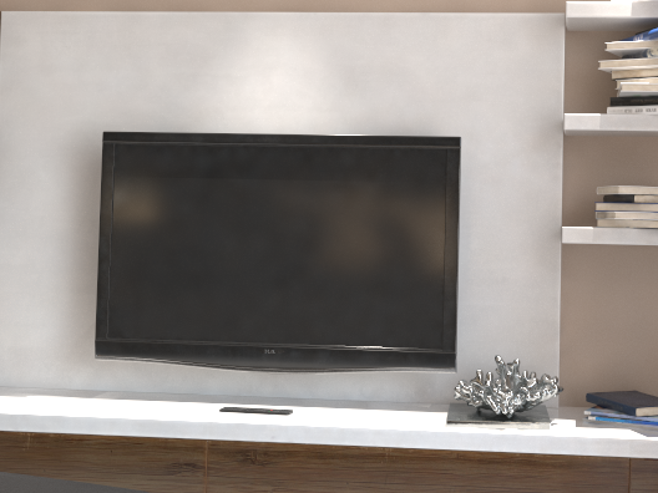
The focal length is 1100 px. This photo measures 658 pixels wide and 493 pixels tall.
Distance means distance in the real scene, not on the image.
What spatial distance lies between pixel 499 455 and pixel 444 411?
1.14 feet

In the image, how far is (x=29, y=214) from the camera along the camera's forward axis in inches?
144

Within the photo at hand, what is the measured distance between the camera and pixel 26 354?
3.67 meters

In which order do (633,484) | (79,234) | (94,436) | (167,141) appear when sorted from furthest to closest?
(79,234) > (167,141) > (94,436) > (633,484)

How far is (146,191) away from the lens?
135 inches

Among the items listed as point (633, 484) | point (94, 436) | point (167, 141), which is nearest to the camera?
point (633, 484)

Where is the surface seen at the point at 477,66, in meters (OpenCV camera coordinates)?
(0.45, -0.55, 3.31)

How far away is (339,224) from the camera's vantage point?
3.28 metres

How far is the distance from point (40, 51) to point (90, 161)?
1.29ft

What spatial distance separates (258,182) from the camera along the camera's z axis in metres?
3.34

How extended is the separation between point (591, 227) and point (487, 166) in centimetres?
40

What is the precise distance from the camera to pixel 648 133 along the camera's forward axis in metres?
3.13

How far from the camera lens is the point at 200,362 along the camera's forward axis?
11.1ft

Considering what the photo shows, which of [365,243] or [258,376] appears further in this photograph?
[258,376]

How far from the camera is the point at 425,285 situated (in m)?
3.23

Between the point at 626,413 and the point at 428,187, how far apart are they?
2.82 ft

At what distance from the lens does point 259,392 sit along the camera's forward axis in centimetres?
350

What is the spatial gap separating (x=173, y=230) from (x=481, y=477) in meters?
1.19

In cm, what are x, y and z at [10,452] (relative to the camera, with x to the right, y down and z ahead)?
(-87, 56, 324)

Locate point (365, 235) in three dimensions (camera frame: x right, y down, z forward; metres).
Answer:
(0.11, -0.03, 3.27)

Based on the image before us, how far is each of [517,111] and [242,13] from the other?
926 millimetres

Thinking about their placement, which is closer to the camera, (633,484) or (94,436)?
(633,484)
